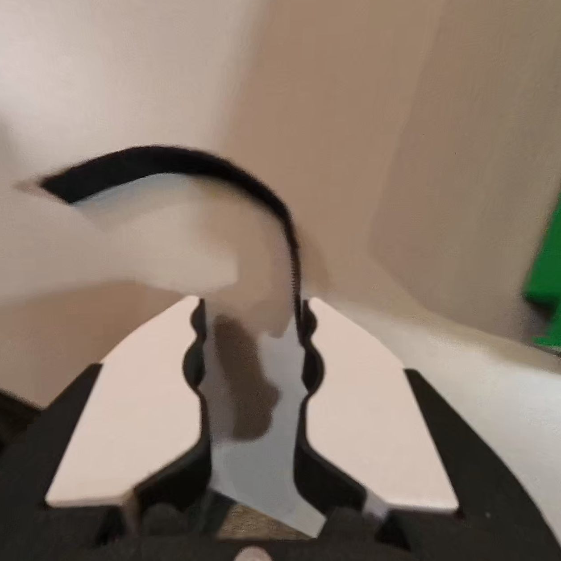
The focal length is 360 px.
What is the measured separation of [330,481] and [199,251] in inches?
4.41

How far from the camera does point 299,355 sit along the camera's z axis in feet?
0.501

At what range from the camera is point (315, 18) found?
0.161m

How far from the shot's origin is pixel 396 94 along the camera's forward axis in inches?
6.28

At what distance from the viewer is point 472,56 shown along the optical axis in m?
0.160

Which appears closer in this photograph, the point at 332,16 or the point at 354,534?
the point at 354,534

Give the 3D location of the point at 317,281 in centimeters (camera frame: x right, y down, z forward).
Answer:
(1.5, 0.2, 15.5)

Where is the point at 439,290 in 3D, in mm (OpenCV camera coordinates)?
(65, 5, 155)

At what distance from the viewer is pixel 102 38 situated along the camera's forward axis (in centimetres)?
16.0

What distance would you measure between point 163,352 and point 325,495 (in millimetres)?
54

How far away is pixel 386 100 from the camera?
0.523 ft

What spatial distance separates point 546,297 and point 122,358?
5.72 inches

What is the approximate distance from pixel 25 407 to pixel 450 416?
0.818 ft

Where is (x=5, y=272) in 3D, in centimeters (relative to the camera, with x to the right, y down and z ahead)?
(-12.4, -0.3, 15.5)

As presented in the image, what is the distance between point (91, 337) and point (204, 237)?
0.221 feet

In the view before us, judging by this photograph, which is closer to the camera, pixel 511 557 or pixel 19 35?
pixel 511 557

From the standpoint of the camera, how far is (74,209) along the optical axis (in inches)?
6.15

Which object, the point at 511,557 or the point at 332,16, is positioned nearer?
the point at 511,557

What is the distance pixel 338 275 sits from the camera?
155 millimetres

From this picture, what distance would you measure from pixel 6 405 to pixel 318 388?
23.5 centimetres

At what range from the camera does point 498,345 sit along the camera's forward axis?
0.502ft
